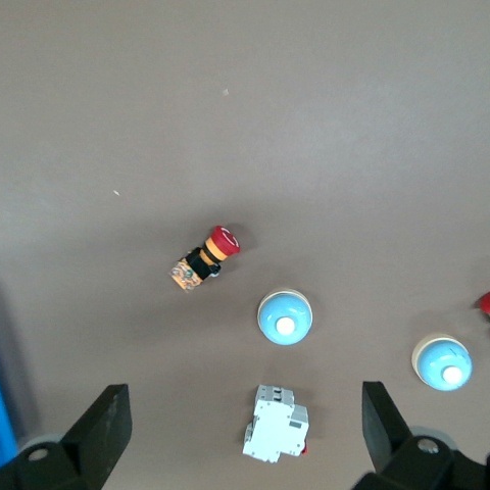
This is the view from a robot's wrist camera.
In its own camera frame, must the tool tip rise or drop to point straight at the white breaker? down
In this wrist-cam shot, is the white breaker on the left or the right side of the fingers? right
Determine the axial distance between the fingertips and the white breaker. 27.4 cm
